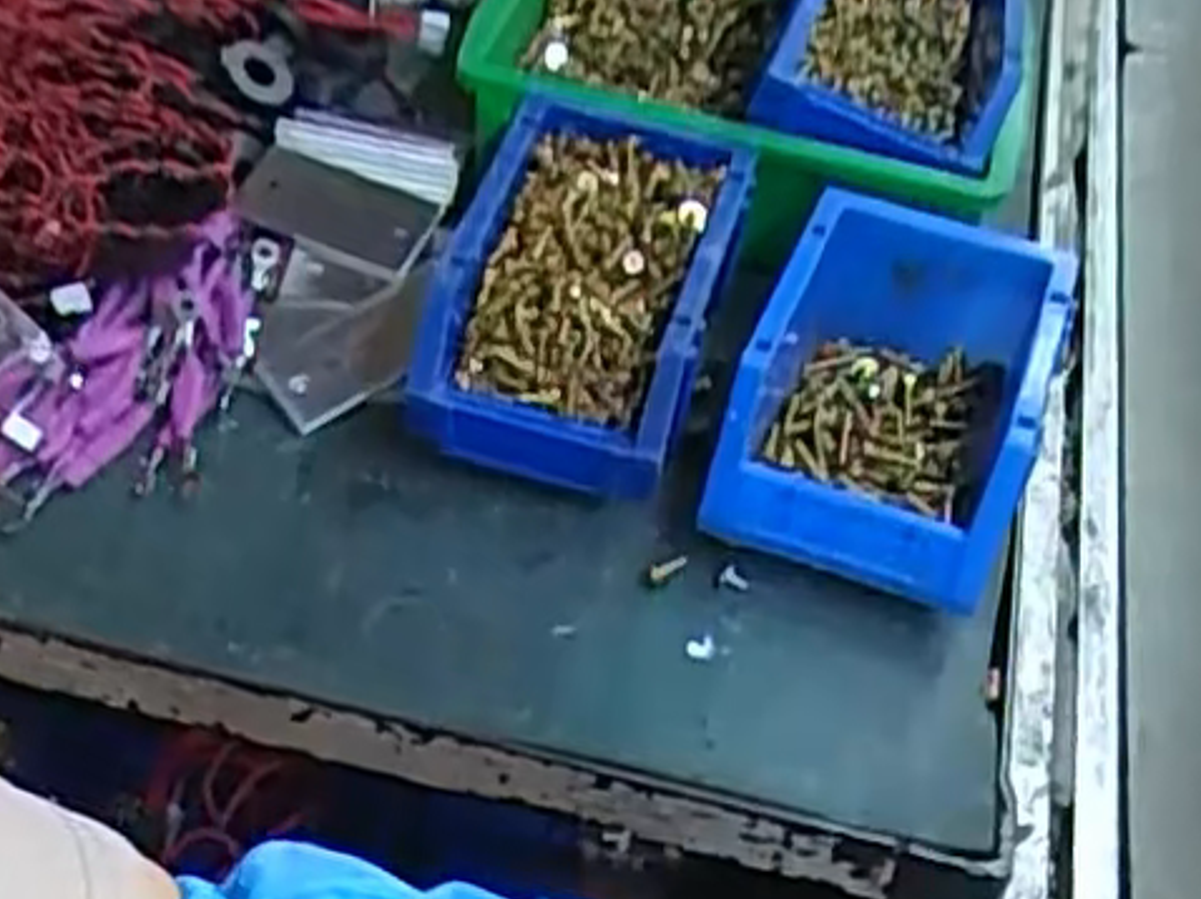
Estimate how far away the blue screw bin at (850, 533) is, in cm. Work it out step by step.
Edge pixels: (948, 219), (833, 574)
True size ≈ 14.6 cm
Size in the image = √((948 - 833)² + (574 - 219)²) = 373 px
Focal length ≈ 1510 px
Distance = focal length × true size / size in the image = 1510 × 14.6 / 373 = 59.1 cm
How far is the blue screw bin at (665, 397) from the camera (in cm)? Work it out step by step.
Edge pixels: (628, 118), (519, 478)
True size ≈ 15.4 cm
Size in the image = √((628 - 519)² + (478 - 118)²) = 376 px
Distance = focal length × true size / size in the image = 1510 × 15.4 / 376 = 61.8 cm
